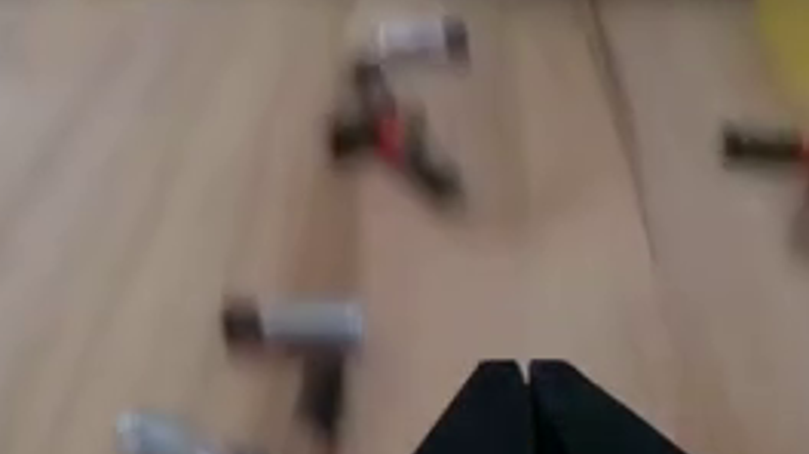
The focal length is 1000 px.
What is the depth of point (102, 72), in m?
0.50
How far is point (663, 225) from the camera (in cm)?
41.2
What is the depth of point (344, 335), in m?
0.35
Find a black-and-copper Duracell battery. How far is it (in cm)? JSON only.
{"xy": [289, 326], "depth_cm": 34.8}
